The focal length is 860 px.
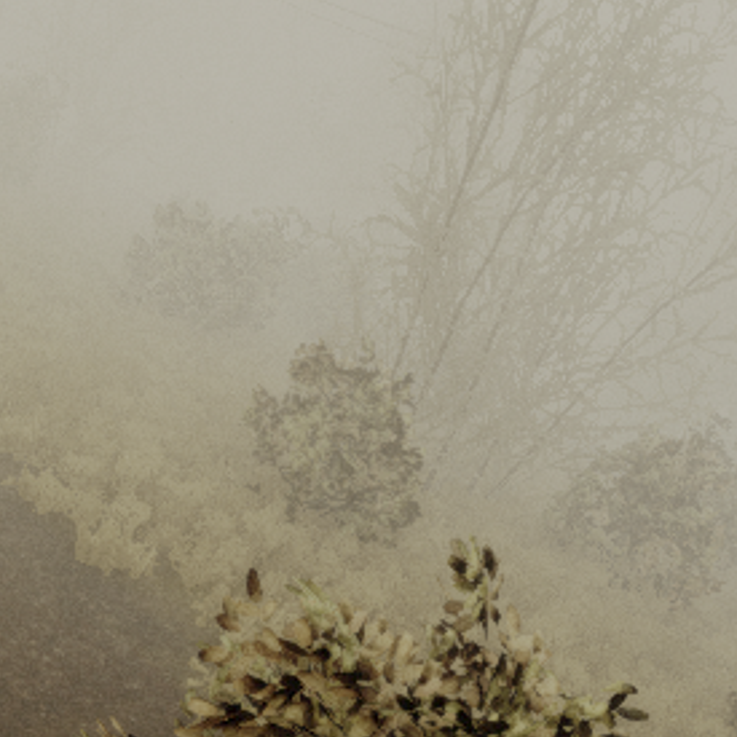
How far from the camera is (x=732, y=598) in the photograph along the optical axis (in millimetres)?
17830

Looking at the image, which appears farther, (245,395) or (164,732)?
(245,395)

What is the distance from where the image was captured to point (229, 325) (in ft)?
71.5

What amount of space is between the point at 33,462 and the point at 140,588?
2.57m

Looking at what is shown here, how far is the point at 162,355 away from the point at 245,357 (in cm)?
284

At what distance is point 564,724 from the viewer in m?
3.36

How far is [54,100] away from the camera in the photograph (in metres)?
29.4

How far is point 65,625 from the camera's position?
7.25 m

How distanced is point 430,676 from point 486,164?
1222cm

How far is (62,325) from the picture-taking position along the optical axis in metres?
15.2

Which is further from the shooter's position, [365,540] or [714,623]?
[714,623]

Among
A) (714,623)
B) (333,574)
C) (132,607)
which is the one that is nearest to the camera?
(132,607)

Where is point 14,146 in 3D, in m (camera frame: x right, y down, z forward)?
(-11.54, -7.19, 29.42)

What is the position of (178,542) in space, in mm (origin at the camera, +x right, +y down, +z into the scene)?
(-2103, 1977, 9590)

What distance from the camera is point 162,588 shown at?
8.60 metres

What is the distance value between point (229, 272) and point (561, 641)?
12.2 meters

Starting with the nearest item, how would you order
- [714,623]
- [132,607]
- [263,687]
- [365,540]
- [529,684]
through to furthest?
[263,687] < [529,684] < [132,607] < [365,540] < [714,623]

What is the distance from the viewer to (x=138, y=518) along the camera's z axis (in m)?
9.29

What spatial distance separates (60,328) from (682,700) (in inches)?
447

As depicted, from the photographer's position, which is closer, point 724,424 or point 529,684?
point 529,684

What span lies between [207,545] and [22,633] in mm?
2229

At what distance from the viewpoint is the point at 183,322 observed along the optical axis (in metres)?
19.2
